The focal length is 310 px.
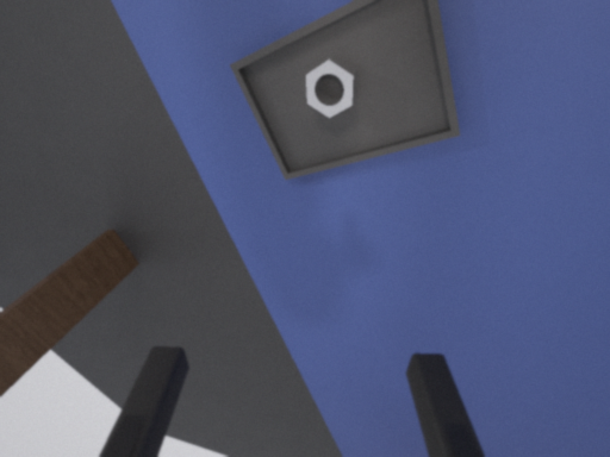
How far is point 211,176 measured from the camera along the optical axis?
0.382 meters

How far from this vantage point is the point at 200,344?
2386 millimetres

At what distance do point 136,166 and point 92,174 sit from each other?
0.325 meters

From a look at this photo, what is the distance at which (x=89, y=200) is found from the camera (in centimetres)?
170.9

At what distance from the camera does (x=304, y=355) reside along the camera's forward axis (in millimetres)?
572

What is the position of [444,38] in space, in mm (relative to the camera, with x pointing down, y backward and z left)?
(-139, -229, -102)

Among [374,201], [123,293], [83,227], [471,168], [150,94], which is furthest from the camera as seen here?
[123,293]

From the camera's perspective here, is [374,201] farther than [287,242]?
No

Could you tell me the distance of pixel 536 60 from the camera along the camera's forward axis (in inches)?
8.65

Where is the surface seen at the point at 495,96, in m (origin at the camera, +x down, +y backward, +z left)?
(-0.101, -0.241, -0.146)

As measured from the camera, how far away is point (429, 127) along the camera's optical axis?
26.6 cm

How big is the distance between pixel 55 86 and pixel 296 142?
59.34 inches

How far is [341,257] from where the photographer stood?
0.395 m

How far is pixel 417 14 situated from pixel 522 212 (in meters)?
0.193

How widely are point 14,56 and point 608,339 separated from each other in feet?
6.407

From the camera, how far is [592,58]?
0.689ft

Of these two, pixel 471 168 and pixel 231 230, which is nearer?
pixel 471 168
